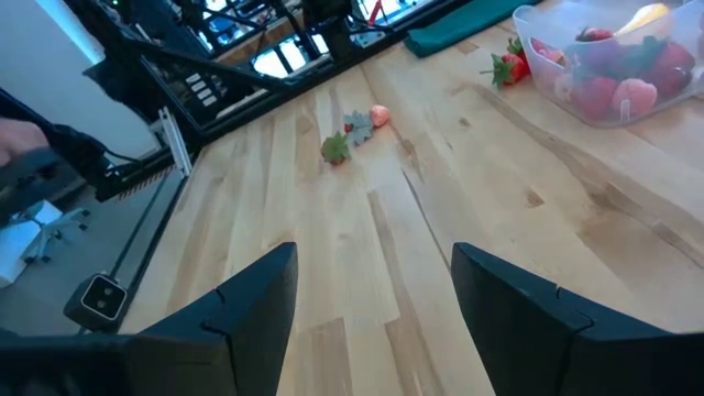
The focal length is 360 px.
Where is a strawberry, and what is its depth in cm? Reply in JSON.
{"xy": [509, 70], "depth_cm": 39.5}
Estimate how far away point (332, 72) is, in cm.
71.5
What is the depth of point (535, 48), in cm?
32.6
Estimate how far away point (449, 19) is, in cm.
63.2
